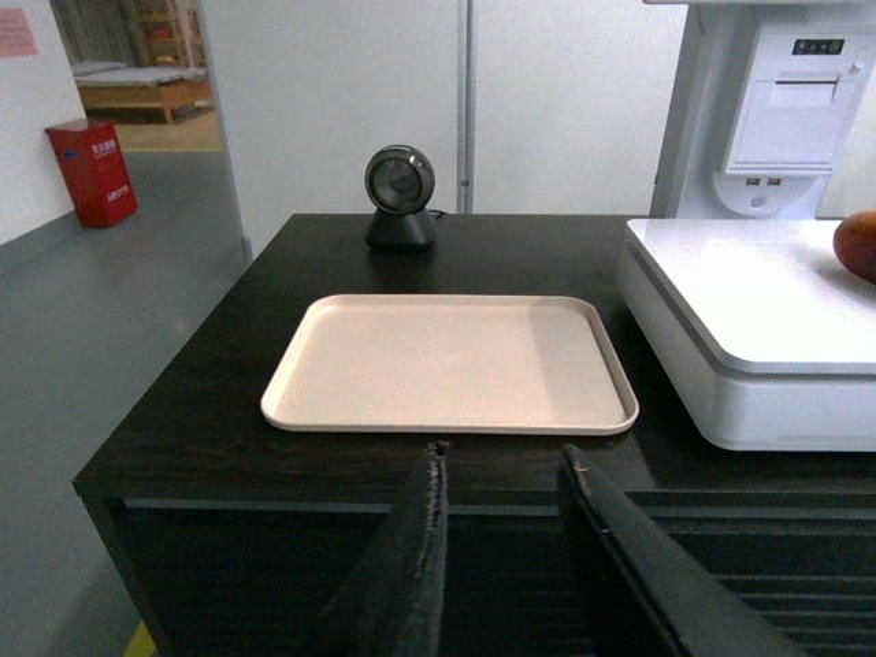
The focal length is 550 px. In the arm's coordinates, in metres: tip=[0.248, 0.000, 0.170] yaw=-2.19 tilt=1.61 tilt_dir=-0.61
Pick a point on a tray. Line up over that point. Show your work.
Tray: at (453, 362)
Going straight down, the gripper lands: below the image
Error right in the image ≈ -0.004 m
Error up in the image ≈ 0.366 m
Image right, in the arm's axes = (cos(yaw), sin(yaw)) = (cos(-2.19), sin(-2.19)) = (-0.580, -0.814)
Image up, in the arm's axes = (-sin(yaw), cos(yaw)) = (0.814, -0.580)
Move = error right × image right + error up × image up = -0.004 × (-0.580, -0.814) + 0.366 × (0.814, -0.580) = (0.300, -0.209) m
Target = tip + move = (0.248, 0.000) + (0.300, -0.209) = (0.548, -0.209) m
Length of the move = √(0.300² + (-0.209)²) = 0.366 m
Lined up before moving (within 0.02 m)? 0.366 ≥ 0.02, so no
